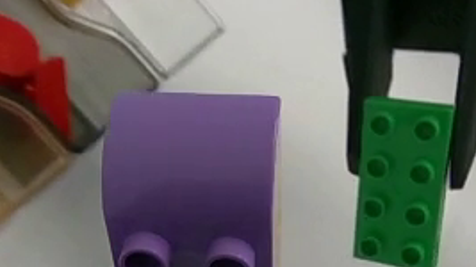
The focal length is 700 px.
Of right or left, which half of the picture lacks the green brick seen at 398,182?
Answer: left
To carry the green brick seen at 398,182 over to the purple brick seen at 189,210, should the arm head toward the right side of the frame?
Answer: no
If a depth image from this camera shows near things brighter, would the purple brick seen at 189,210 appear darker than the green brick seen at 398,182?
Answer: no
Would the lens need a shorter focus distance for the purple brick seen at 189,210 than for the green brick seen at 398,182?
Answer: yes
